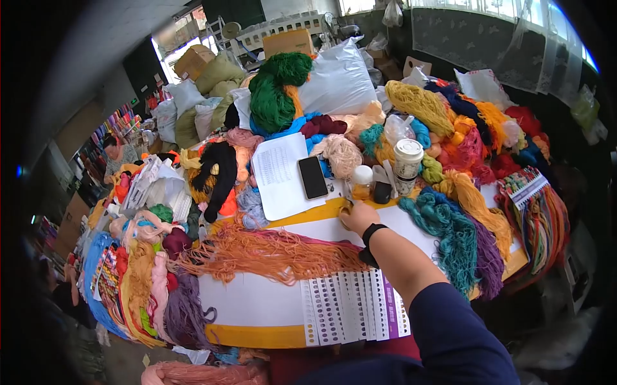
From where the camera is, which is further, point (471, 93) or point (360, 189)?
point (471, 93)

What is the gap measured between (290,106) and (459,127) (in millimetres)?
689

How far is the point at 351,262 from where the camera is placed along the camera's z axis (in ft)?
1.659

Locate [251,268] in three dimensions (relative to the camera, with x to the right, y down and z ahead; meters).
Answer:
(-0.218, 0.218, 0.548)

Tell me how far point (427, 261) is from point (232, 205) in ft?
2.238

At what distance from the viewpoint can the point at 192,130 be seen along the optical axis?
6.896 feet

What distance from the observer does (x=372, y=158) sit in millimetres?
684

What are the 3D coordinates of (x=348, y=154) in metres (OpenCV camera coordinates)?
(0.089, -0.147, 0.678)

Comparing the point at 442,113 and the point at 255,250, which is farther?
the point at 442,113

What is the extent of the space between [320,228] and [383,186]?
0.848 ft

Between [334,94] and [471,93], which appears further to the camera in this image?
[471,93]

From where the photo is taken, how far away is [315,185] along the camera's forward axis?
0.696m

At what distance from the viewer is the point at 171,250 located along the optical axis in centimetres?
52.7

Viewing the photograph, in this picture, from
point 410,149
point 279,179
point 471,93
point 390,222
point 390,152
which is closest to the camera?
point 410,149

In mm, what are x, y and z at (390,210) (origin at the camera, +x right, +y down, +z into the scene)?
(213, 44, 609)

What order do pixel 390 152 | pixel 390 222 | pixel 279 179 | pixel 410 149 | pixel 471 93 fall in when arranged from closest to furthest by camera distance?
pixel 410 149 → pixel 390 222 → pixel 390 152 → pixel 279 179 → pixel 471 93

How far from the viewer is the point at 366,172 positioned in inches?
23.38

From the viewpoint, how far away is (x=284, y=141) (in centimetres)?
69.3

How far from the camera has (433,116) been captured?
0.645 m

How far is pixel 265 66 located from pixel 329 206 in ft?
2.076

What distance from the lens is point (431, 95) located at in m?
0.686

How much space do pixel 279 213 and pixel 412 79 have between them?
957 mm

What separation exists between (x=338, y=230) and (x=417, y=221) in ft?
0.811
